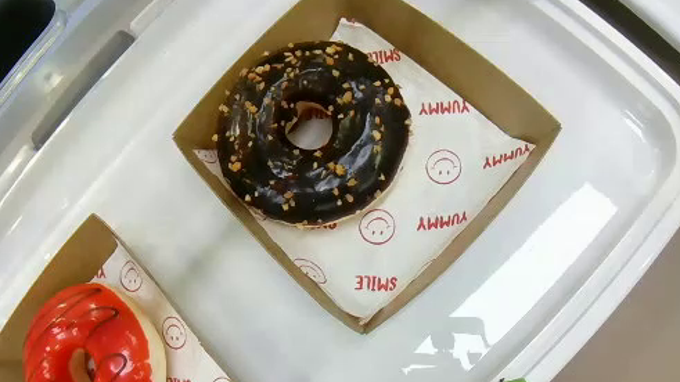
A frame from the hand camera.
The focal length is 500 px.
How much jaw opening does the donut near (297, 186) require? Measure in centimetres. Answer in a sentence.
The physical width of the donut near (297, 186) comes out to 9.1 centimetres.

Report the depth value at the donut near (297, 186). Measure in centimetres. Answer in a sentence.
The estimated depth of the donut near (297, 186) from the camera is 22.4 centimetres.

